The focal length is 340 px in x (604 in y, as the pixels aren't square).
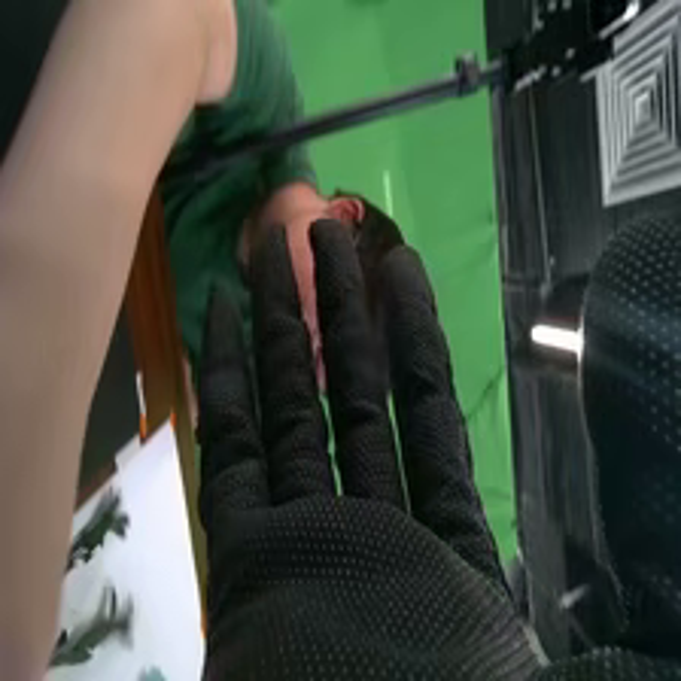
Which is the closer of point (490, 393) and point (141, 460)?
point (141, 460)

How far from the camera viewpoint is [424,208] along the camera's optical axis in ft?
3.834

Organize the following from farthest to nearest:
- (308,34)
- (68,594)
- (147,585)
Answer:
(308,34)
(147,585)
(68,594)

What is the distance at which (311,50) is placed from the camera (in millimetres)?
1079

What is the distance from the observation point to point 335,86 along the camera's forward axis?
108.7 centimetres

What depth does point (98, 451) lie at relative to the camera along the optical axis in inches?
10.15

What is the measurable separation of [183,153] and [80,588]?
1.119 feet

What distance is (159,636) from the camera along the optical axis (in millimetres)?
311

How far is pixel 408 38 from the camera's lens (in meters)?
1.112

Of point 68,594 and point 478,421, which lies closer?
point 68,594

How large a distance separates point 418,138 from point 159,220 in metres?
0.937

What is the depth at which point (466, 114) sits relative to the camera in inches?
46.45

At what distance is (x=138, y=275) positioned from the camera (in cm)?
34.7

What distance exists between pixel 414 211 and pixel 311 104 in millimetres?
393

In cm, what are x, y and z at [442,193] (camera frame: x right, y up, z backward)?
(33.7, 27.9, -117.3)

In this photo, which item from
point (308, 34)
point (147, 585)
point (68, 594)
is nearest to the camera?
point (68, 594)

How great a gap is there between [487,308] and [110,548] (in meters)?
1.165

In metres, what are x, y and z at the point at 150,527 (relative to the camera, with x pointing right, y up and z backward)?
(-0.179, -0.098, -0.315)

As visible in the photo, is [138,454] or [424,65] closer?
[138,454]

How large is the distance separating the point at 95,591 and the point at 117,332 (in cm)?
12.1

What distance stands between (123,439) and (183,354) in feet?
0.515

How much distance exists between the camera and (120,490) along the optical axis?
0.908 feet

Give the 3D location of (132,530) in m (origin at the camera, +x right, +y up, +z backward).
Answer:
(-0.178, -0.091, -0.287)
